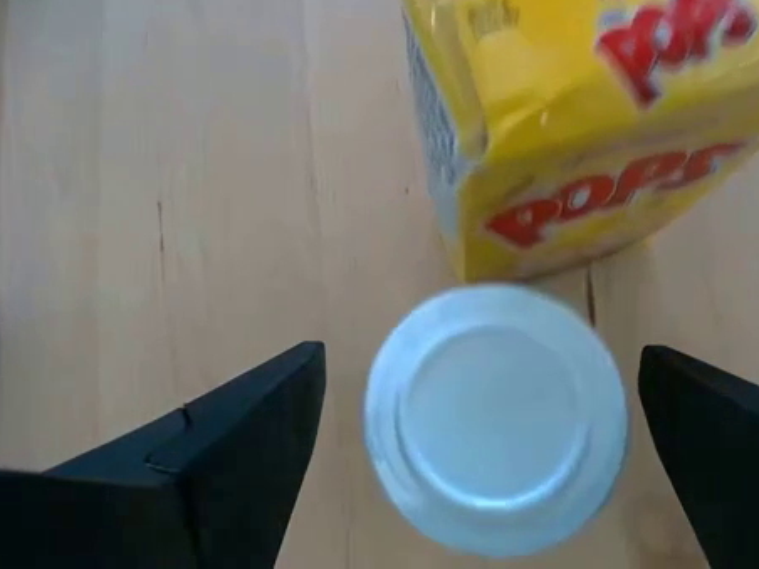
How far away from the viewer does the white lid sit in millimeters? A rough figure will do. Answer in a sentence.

The camera sees the white lid at a depth of 91mm.

